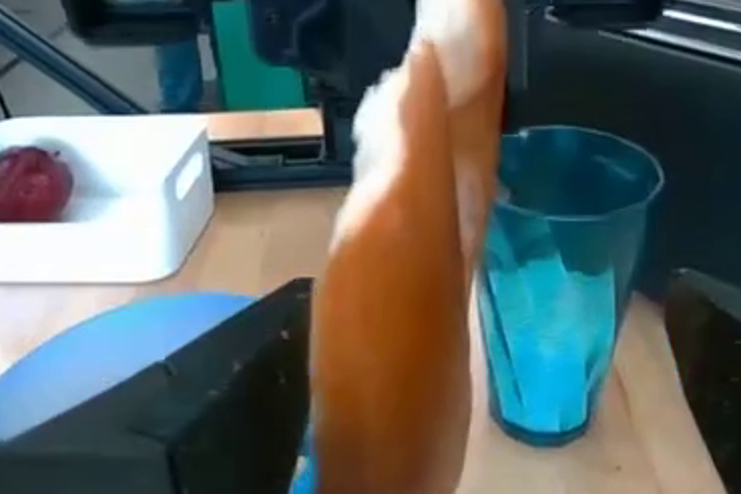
fingertips to the green tumbler at <563, 288> under 0.1 m? No
